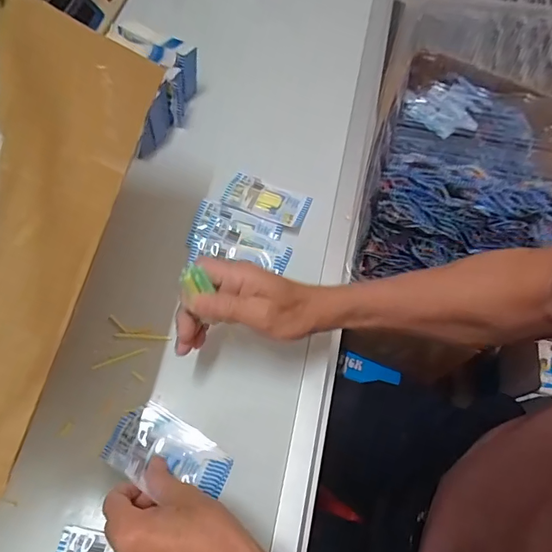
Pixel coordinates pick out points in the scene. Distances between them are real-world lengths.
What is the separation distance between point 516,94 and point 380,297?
22.81 inches

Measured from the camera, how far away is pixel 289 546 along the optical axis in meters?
0.38

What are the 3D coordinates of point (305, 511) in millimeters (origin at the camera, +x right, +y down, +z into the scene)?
(28, 232, 403)

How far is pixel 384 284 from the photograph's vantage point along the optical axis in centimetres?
40.2

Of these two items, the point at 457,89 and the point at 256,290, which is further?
the point at 457,89

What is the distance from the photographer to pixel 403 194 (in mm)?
643

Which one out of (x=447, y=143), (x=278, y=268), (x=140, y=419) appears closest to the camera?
(x=140, y=419)

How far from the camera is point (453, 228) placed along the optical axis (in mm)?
634

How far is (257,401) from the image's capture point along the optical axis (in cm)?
43.8

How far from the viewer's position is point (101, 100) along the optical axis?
353mm

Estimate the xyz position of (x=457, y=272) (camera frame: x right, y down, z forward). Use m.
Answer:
(0.162, -0.001, 0.406)

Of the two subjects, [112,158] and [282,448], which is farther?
[282,448]

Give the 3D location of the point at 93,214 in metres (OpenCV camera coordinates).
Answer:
(-0.135, -0.044, 0.312)

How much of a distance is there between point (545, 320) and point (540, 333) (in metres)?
0.02

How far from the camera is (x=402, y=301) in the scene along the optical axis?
1.298ft

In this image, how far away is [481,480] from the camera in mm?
307

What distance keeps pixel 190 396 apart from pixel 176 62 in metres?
0.41

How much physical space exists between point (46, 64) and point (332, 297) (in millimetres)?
295

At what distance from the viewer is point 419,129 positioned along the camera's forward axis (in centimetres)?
77.5

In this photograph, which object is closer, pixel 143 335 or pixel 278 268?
pixel 143 335

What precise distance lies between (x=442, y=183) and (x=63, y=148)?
50.6 cm

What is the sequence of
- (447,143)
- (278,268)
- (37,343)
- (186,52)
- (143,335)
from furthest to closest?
(447,143) → (186,52) → (278,268) → (143,335) → (37,343)

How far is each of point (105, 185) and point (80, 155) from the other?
2.9 centimetres
